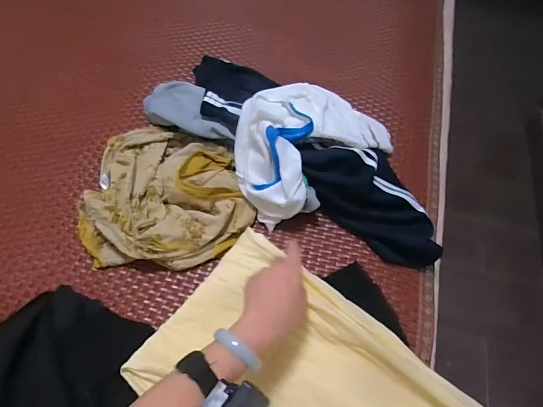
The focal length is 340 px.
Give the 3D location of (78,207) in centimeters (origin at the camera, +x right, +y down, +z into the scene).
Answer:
(-33.7, 0.7, 59.6)

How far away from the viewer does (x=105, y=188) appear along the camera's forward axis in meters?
0.628

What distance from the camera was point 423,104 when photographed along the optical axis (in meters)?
0.777

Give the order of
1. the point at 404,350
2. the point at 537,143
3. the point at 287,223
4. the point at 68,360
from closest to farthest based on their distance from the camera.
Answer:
the point at 68,360 < the point at 404,350 < the point at 287,223 < the point at 537,143

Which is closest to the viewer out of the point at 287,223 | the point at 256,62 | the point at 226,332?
the point at 226,332

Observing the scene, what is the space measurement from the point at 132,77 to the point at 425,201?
882 millimetres

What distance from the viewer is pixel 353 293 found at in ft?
1.749

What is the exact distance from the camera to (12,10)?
3.172 feet

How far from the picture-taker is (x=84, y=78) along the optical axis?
970mm

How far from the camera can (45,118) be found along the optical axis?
2.948ft

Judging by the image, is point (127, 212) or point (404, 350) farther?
point (127, 212)

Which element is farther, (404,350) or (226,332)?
(404,350)

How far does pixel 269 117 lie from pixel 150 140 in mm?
247

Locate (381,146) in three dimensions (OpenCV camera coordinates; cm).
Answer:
(21.4, -11.0, 65.9)

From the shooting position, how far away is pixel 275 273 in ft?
1.449

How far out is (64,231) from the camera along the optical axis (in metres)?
0.602

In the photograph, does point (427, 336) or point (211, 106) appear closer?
point (427, 336)

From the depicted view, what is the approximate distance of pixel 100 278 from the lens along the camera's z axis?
562mm

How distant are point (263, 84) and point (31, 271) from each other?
0.559 m

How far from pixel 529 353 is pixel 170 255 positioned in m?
1.092

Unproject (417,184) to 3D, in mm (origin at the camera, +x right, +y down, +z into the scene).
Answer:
(290, -37, 672)

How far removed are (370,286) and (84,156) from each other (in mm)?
592

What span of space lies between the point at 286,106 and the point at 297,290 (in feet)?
1.075
